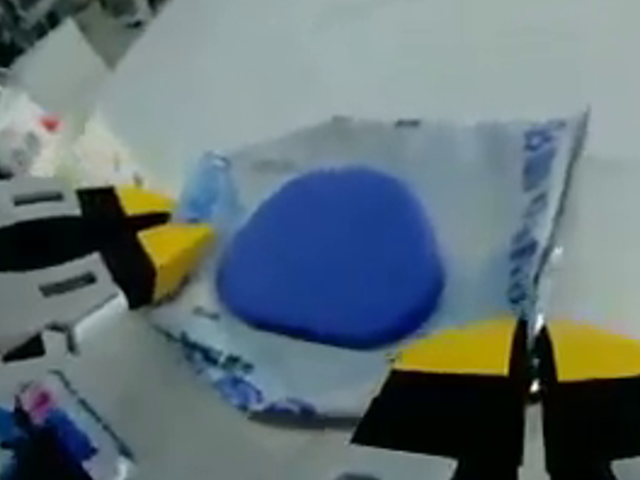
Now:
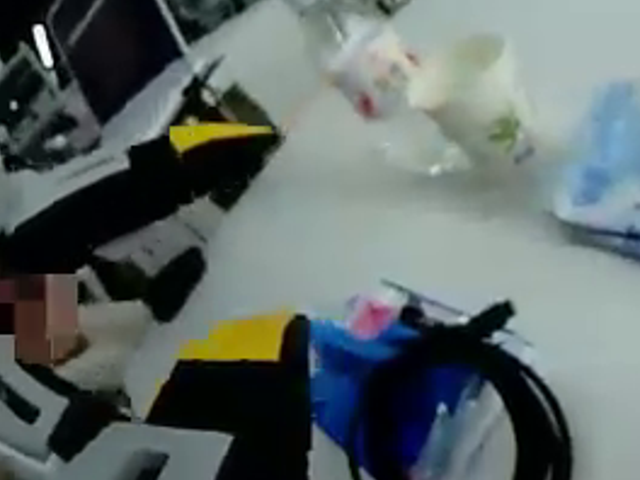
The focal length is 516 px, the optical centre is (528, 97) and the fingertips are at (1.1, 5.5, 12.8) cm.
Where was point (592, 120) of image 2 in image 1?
[187, 199]
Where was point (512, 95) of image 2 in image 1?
[105, 172]
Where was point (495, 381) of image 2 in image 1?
out of view
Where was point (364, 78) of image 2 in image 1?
[4, 152]
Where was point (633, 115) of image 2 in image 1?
[227, 194]
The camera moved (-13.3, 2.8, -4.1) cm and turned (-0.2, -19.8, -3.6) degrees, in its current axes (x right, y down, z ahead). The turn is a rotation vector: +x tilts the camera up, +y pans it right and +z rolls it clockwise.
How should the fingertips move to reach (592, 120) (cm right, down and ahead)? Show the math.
Same point in image 1: (187, 199)
Lens distortion: too large to triangulate
Depth: about 29.6 cm
Right of the camera = (x - centre x) * depth / focal length = (592 - 528) * 29.6 / 516 = 3.7 cm
Down from the camera = (y - centre y) * depth / focal length = (120 - 97) * 29.6 / 516 = 1.3 cm
Offset = (right, down, depth) - fingertips = (3.7, 1.3, 29.6) - (1.1, 5.5, 12.8) = (2.6, -4.2, 16.8) cm
Would closing now pinch that exact spot? no
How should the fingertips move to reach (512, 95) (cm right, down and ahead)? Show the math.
Same point in image 1: (105, 172)
Lens distortion: too large to triangulate
Depth: about 30.3 cm
Right of the camera = (x - centre x) * depth / focal length = (512 - 528) * 30.3 / 516 = -0.9 cm
Down from the camera = (y - centre y) * depth / focal length = (95 - 97) * 30.3 / 516 = -0.1 cm
Offset = (right, down, depth) - fingertips = (-0.9, -0.1, 30.3) - (1.1, 5.5, 12.8) = (-2.0, -5.6, 17.5) cm
Would closing now pinch that exact spot? no
